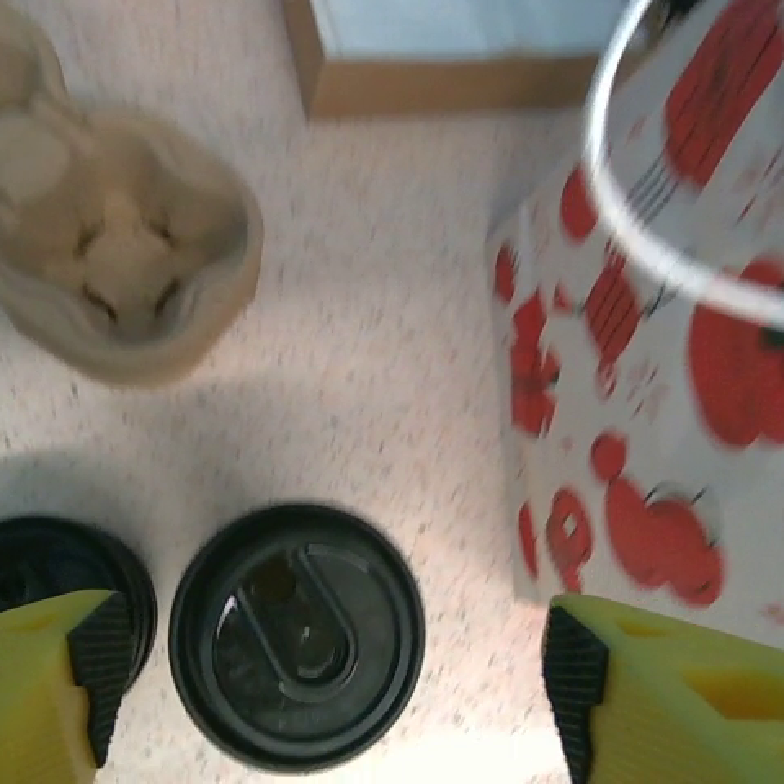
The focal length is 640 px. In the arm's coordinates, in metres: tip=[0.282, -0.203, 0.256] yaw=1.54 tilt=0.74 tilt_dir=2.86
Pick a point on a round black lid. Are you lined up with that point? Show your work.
Round black lid: at (294, 634)
Where the gripper would land if lowered vertically: (253, 582)
Error right in the picture ≈ 0.015 m
Error up in the picture ≈ -0.017 m
Picture right, in the arm's axes = (cos(yaw), sin(yaw)) = (cos(1.54), sin(1.54)) = (0.031, 1.000)
Picture up, in the arm's axes = (-sin(yaw), cos(yaw)) = (-1.000, 0.031)
Move = error right × picture right + error up × picture up = 0.015 × (0.031, 1.000) + (-0.017) × (-1.000, 0.031) = (0.017, 0.014) m
Goal = tip + move = (0.282, -0.203) + (0.017, 0.014) = (0.299, -0.189) m
Length of the move = √(0.017² + 0.014²) = 0.022 m
Lined up (within 0.02 m)? 0.022 ≥ 0.02, so no
